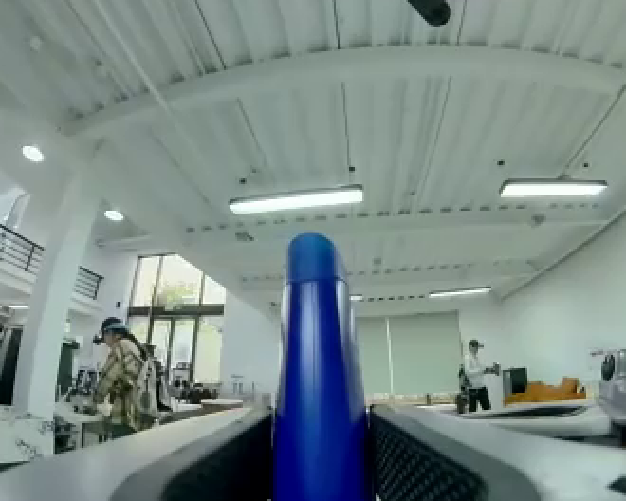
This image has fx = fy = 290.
Between the spot at (313, 6) and the spot at (276, 287), which is nearer the lens? Answer in JSON.
Answer:
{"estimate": "spot at (313, 6)"}
Give the depth of the spot at (211, 321) relative to the camera. In metres, please. Answer in JSON.
Answer:
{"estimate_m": 5.33}
Report the depth value at the spot at (374, 154). In metres, please. Answer in JSON.
Answer:
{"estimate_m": 2.35}
Distance from the spot at (69, 143) to the spot at (276, 287), in metres? Answer in JSON.
Answer:
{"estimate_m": 3.79}
